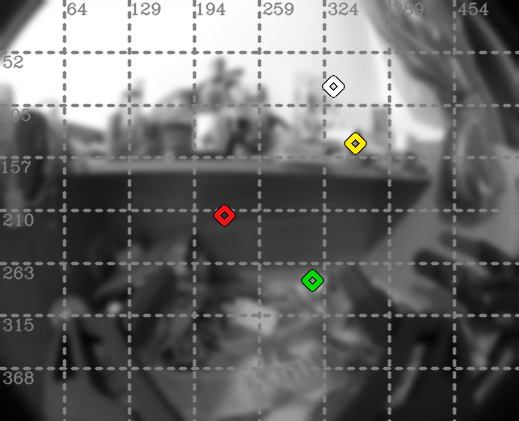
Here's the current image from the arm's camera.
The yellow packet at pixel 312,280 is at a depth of 16.9 inches.
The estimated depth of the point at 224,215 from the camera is 18.7 inches.
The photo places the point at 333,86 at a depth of 18.6 inches.
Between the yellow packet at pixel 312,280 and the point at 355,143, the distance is 12.1 inches.
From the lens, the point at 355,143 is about 11.4 inches away.
